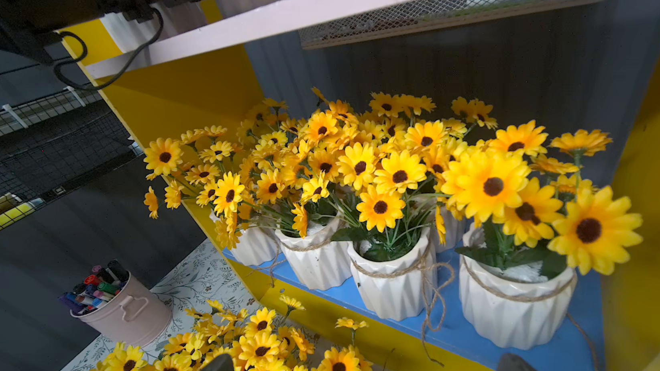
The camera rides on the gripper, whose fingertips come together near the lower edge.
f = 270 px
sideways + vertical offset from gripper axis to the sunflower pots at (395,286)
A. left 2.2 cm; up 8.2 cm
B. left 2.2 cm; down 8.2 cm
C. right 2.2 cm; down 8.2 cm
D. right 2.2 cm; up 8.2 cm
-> C
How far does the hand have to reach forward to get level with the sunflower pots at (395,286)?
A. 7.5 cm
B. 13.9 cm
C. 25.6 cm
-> B
